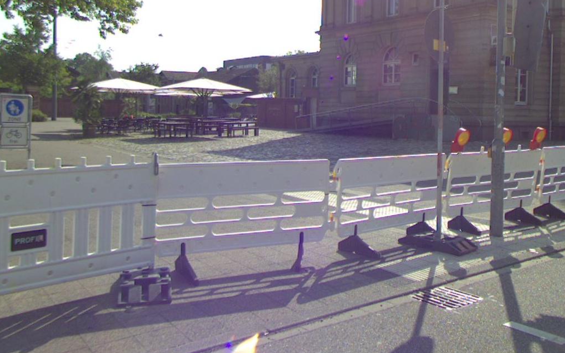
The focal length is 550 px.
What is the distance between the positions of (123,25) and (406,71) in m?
14.9

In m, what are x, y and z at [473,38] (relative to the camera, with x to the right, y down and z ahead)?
(8.48, -5.85, 23.54)

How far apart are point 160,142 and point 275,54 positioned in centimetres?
2455

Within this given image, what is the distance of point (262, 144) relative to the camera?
22985mm

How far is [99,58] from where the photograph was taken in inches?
2906

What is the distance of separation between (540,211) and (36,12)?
2680cm

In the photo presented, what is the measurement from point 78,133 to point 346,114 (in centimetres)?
1515

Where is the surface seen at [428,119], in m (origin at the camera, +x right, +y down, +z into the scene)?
(6.44, -2.42, 23.96)

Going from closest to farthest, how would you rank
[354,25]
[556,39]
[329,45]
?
1. [556,39]
2. [354,25]
3. [329,45]

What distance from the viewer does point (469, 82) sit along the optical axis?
937 inches

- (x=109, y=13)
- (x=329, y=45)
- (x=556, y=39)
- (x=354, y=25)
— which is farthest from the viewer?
(x=329, y=45)

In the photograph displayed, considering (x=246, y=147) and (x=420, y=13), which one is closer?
(x=246, y=147)

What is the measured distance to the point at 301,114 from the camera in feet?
117

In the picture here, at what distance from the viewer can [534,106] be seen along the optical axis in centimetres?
2540

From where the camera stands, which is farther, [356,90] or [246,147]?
[356,90]

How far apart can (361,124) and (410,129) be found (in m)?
3.50

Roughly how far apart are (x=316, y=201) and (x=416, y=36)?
19356 mm

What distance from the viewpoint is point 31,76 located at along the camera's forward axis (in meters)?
44.9

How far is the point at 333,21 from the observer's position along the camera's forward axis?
3181 cm

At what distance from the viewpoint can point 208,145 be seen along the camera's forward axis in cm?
2259

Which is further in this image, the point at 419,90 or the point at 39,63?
the point at 39,63

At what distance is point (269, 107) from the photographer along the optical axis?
3924cm

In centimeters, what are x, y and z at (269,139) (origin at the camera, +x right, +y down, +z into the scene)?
(-56, -166, 2551)
